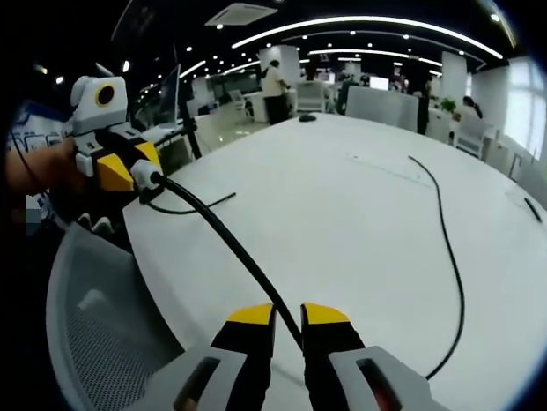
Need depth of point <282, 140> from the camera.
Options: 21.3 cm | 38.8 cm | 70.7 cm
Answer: 70.7 cm
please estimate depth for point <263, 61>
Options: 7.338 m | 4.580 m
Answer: 4.580 m
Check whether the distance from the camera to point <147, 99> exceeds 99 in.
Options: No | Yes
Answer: Yes
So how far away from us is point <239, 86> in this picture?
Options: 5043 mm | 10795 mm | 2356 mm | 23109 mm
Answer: 5043 mm
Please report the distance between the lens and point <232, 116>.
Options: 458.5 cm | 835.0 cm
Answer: 458.5 cm
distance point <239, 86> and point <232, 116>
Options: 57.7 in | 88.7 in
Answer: 57.7 in
